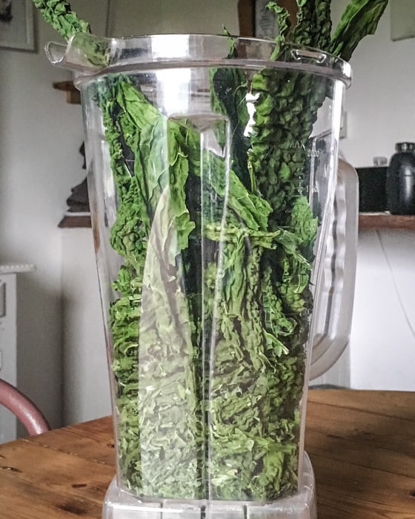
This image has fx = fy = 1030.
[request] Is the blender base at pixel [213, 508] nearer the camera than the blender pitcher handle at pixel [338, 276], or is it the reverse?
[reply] From the camera's viewpoint, the closer of the blender base at pixel [213, 508] and the blender pitcher handle at pixel [338, 276] is the blender base.
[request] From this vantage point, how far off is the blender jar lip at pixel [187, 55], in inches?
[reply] Looking through the camera, the blender jar lip at pixel [187, 55] is about 19.6in away.
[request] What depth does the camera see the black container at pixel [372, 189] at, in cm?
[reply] Relative to the camera, the black container at pixel [372, 189] sits at a depth of 158.8cm.
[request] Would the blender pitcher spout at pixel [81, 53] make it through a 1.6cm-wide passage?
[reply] no
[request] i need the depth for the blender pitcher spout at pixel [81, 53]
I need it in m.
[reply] Relative to the camera, the blender pitcher spout at pixel [81, 53] sits at a depth of 0.511m.
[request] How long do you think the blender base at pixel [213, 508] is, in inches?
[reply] From one end to the other, the blender base at pixel [213, 508] is roughly 4.3in.
